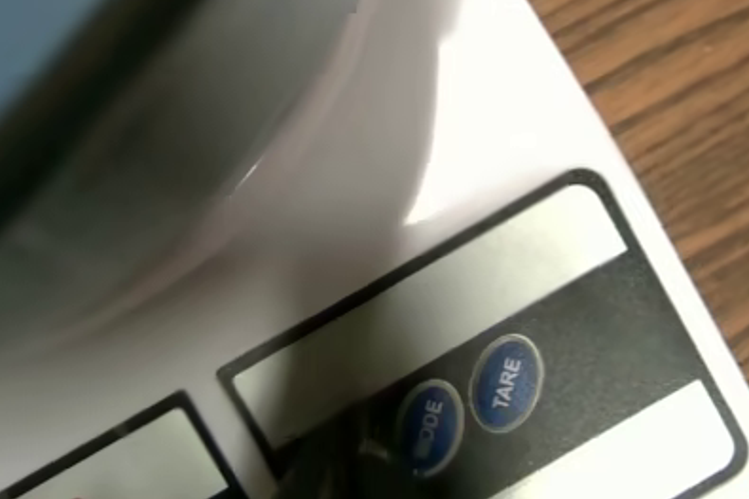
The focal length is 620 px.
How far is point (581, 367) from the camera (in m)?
0.098
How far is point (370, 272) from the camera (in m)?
0.098
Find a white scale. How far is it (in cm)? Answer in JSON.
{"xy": [456, 234], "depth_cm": 9.8}
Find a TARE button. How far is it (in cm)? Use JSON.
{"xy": [505, 382], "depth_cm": 9.8}
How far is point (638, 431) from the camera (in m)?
0.098
